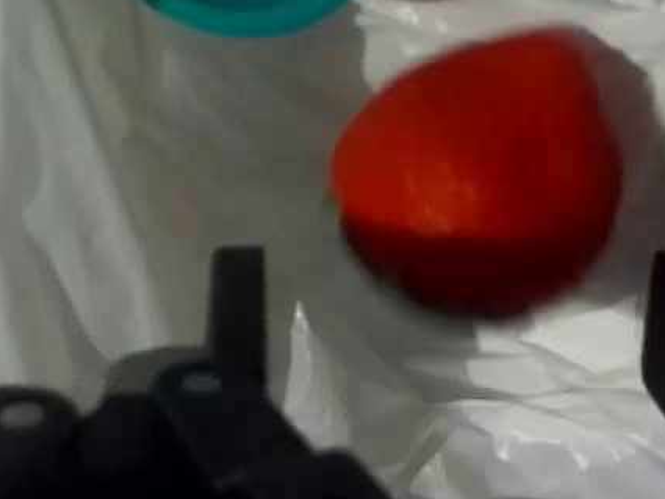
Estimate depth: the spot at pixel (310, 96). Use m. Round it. 0.20
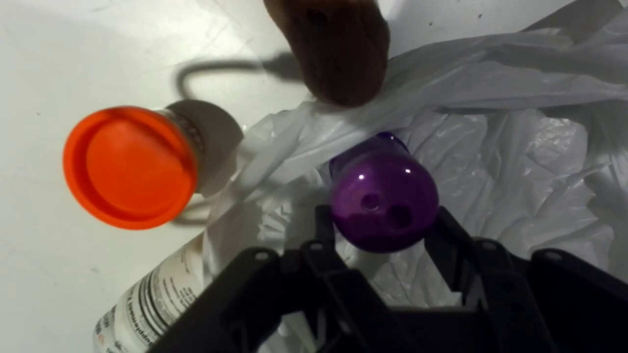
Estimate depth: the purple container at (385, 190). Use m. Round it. 0.15
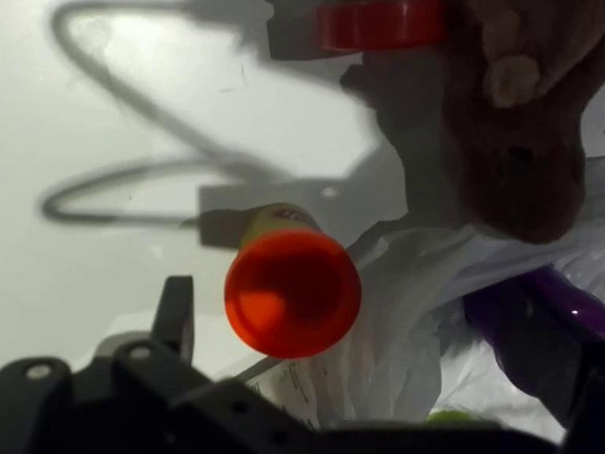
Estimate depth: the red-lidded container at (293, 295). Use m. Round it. 0.21
